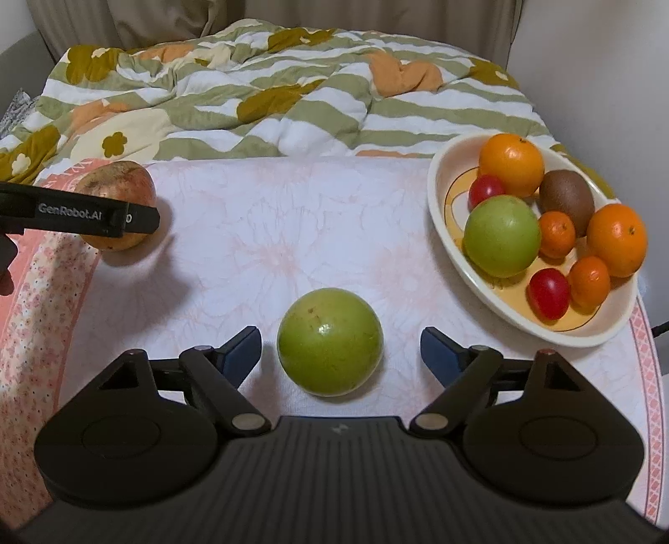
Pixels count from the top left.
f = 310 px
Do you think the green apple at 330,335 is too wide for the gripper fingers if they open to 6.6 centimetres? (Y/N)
N

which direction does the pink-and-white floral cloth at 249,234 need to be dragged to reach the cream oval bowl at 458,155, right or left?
Right

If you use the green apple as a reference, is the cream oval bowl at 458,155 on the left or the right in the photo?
Right

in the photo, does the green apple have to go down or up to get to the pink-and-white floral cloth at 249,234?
Up

